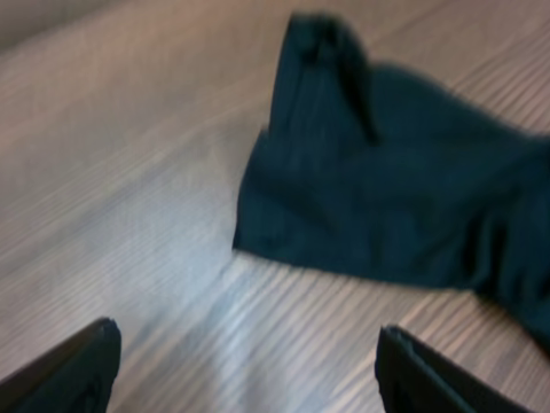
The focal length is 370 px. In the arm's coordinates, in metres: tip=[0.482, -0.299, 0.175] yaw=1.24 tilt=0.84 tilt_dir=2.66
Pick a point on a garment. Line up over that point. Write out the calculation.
Garment: pixel (403, 193)
Spot straight below the gripper: (208, 346)
Error right in the image ≈ 0.146 m
Error up in the image ≈ 0.115 m
Image right, in the arm's axes = (cos(yaw), sin(yaw)) = (cos(1.24), sin(1.24)) = (0.325, 0.946)
Image up, in the arm's axes = (-sin(yaw), cos(yaw)) = (-0.946, 0.325)
Move = error right · image right + error up · image up = 0.146 · (0.325, 0.946) + 0.115 · (-0.946, 0.325) = (-0.061, 0.175) m
Goal = tip + move = (0.482, -0.299) + (-0.061, 0.175) = (0.421, -0.124) m
Length of the move = √((-0.061)² + 0.175²) = 0.185 m
Lined up to begin with (within 0.02 m)? 0.185 ≥ 0.02, so no
